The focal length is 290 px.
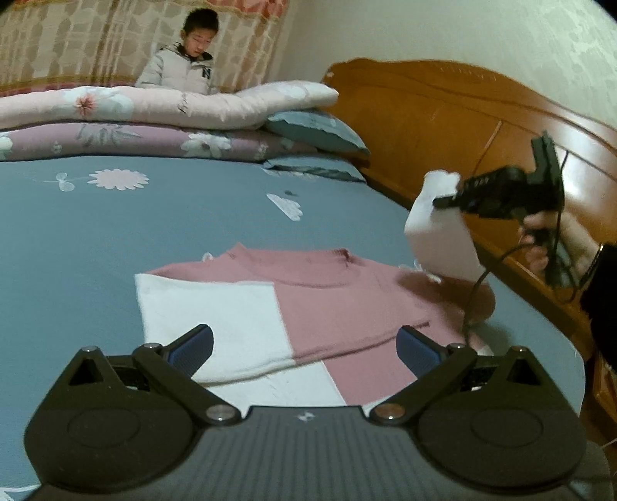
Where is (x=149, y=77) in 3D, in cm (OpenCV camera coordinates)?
(-76.5, -89.5, 104.1)

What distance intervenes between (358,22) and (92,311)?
198.1 cm

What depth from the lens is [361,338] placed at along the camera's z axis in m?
0.329

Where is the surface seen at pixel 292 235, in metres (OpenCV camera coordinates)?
(-0.025, -0.046, 0.535)

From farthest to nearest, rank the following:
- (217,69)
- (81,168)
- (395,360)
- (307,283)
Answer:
1. (217,69)
2. (81,168)
3. (307,283)
4. (395,360)

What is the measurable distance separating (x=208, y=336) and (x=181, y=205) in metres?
0.451

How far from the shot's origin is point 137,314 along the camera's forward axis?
269 mm

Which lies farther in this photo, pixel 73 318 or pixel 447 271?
pixel 447 271

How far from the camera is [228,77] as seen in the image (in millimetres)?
1882

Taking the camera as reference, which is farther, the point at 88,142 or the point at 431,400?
the point at 88,142

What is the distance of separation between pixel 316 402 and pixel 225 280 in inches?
7.43

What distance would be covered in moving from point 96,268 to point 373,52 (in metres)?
1.671

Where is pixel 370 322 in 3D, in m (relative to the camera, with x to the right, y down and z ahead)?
(0.083, 0.080, 0.358)

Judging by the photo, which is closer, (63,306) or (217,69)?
(63,306)

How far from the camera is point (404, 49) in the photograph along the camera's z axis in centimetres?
111.1

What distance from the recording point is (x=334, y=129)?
980 mm

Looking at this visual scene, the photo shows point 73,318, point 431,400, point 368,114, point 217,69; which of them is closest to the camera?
point 431,400

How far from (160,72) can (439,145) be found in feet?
4.294

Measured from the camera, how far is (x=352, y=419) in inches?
2.29

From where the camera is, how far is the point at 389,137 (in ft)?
3.485

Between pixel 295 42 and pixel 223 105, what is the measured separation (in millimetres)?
1733

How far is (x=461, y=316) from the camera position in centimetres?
43.9

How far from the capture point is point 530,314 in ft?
1.859
